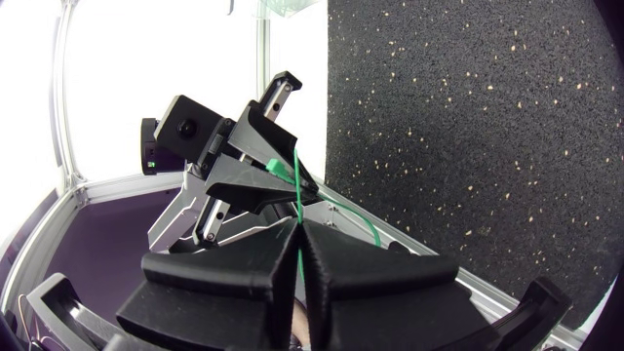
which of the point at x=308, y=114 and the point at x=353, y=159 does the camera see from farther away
the point at x=308, y=114
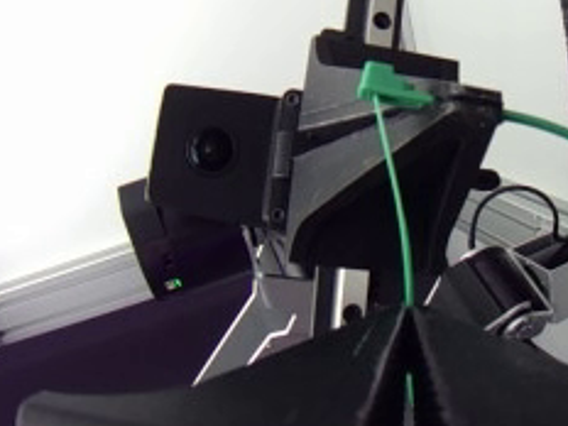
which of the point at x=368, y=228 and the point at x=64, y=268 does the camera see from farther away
the point at x=64, y=268
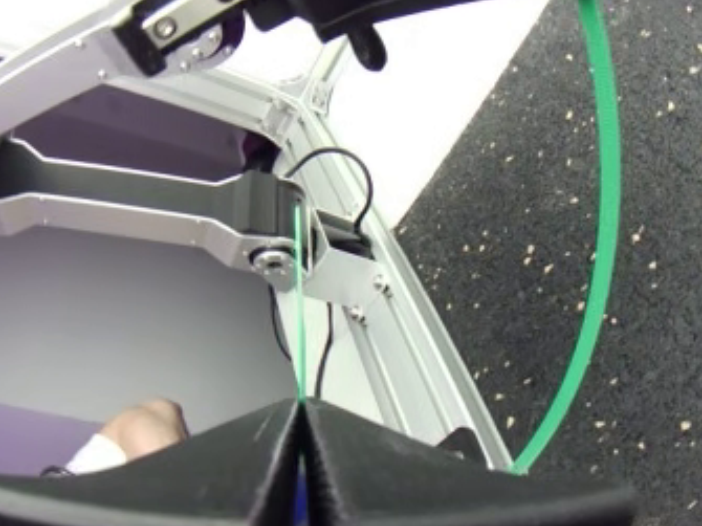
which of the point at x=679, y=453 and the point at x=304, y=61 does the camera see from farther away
the point at x=304, y=61
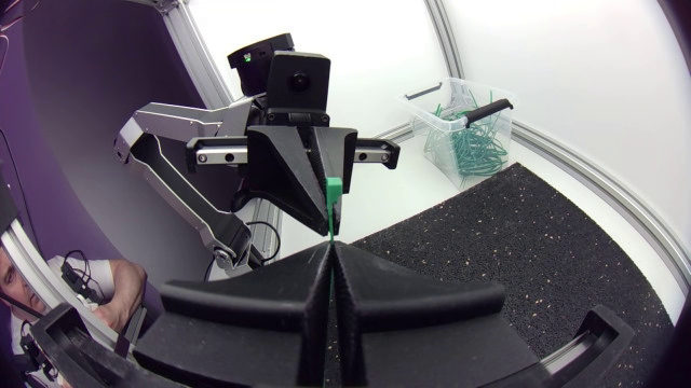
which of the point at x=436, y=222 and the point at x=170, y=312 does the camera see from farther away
the point at x=436, y=222
